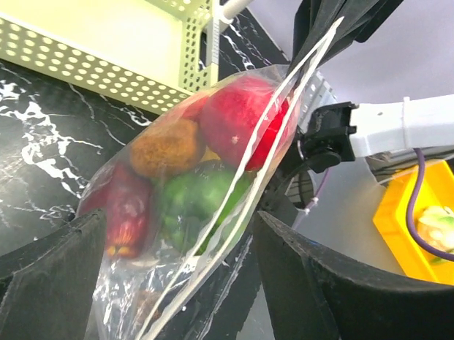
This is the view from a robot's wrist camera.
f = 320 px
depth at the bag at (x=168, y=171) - 232 millimetres
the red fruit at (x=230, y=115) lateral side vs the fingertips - Right
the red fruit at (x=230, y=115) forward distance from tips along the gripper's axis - 92 millimetres
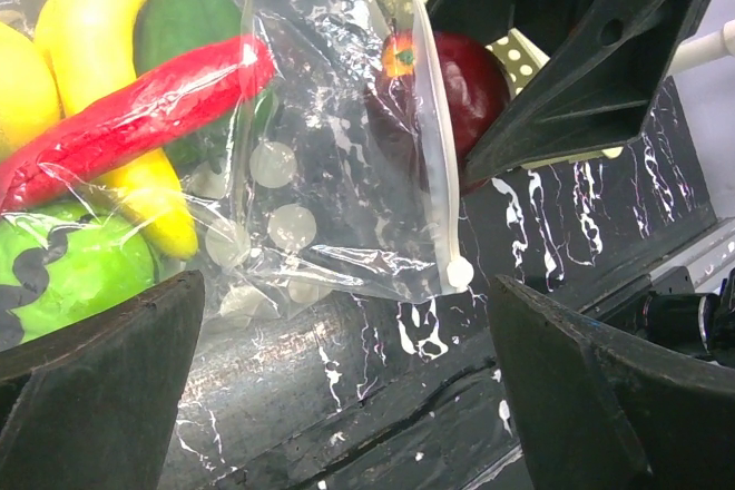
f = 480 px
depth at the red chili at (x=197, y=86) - 204 millimetres
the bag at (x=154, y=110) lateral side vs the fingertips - Left
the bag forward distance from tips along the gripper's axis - 80 millimetres
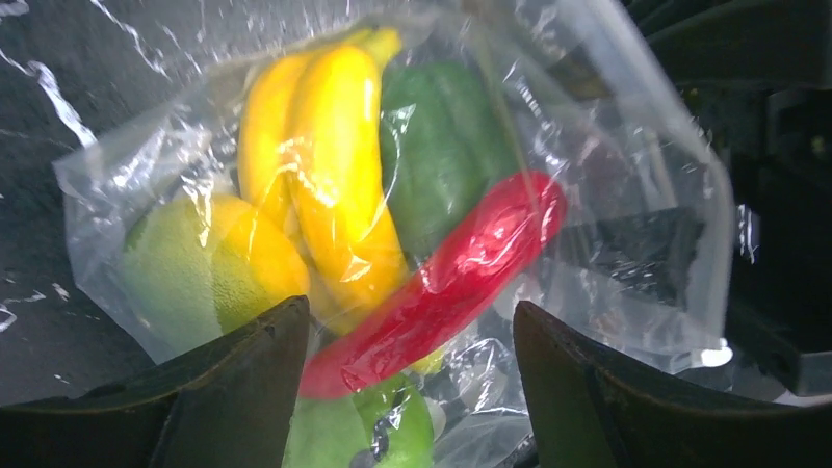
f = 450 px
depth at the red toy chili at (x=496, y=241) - 154 millimetres
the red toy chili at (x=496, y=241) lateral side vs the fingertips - Right
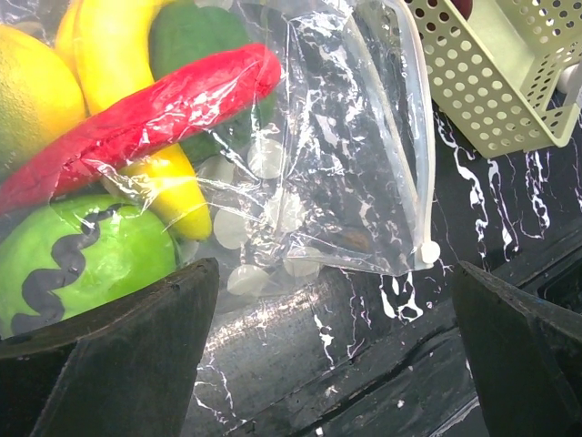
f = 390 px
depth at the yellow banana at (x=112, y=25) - 189 millimetres
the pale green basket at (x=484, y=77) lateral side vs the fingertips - Right
